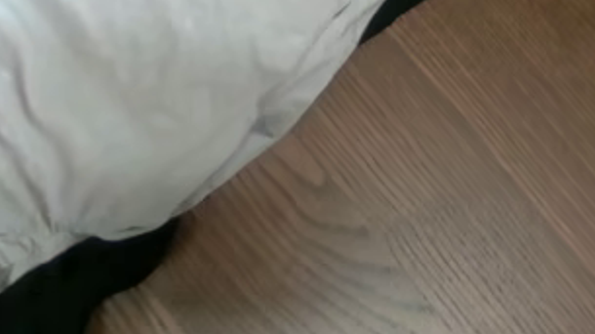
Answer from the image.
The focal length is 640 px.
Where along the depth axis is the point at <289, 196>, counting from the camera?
Approximately 38.0 cm.
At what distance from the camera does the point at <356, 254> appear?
Close to 37.9 cm.
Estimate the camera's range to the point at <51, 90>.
32.7 cm or so.
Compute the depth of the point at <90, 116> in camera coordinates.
Somewhere near 33.0 cm.
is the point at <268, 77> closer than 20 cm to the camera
no
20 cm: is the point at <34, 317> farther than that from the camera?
yes
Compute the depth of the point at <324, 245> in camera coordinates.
Maybe 37.8 cm.
